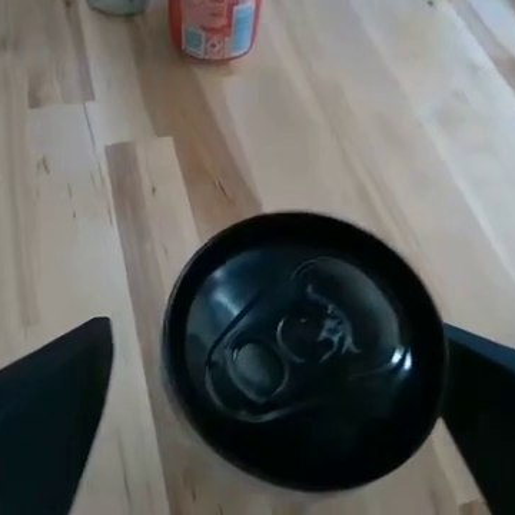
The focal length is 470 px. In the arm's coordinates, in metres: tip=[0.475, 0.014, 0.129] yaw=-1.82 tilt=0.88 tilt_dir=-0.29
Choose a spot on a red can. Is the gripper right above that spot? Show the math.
Red can: at (212, 23)
Spot straight below the gripper: (280, 336)
Error right in the image ≈ -0.022 m
Error up in the image ≈ 0.249 m
Image right, in the arm's axes = (cos(yaw), sin(yaw)) = (cos(-1.82), sin(-1.82)) = (-0.247, -0.969)
Image up, in the arm's axes = (-sin(yaw), cos(yaw)) = (0.969, -0.247)
Move = error right · image right + error up · image up = -0.022 · (-0.247, -0.969) + 0.249 · (0.969, -0.247) = (0.247, -0.040) m
Goal = tip + move = (0.475, 0.014) + (0.247, -0.040) = (0.722, -0.026) m
Length of the move = √(0.247² + (-0.040)²) = 0.250 m
Lined up (within 0.02 m)? 0.250 ≥ 0.02, so no
